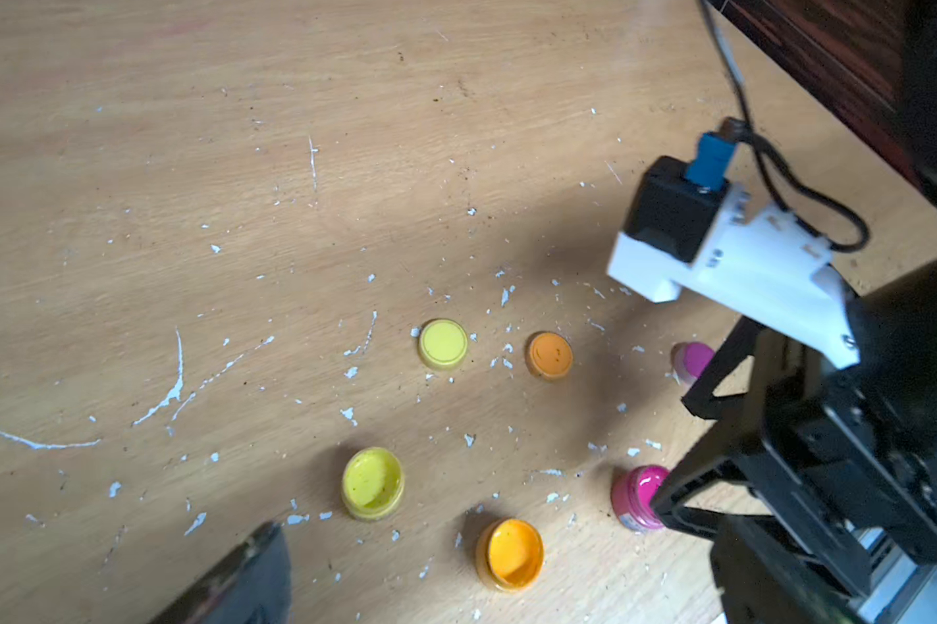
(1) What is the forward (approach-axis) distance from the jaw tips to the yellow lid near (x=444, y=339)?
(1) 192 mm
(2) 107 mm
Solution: (1)
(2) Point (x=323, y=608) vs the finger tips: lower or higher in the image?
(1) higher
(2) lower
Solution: (2)
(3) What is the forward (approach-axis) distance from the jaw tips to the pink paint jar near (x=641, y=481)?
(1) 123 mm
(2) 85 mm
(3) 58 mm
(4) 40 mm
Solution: (1)
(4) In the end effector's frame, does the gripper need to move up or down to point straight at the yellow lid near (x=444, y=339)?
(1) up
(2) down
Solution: (2)
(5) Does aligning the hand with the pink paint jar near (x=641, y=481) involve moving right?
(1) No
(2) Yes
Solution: (2)
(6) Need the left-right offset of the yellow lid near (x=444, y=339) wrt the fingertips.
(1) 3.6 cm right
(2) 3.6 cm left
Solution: (2)
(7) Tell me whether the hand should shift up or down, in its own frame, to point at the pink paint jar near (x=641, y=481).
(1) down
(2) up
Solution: (1)
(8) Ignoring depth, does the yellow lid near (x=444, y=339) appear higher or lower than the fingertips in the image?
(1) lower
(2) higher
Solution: (2)
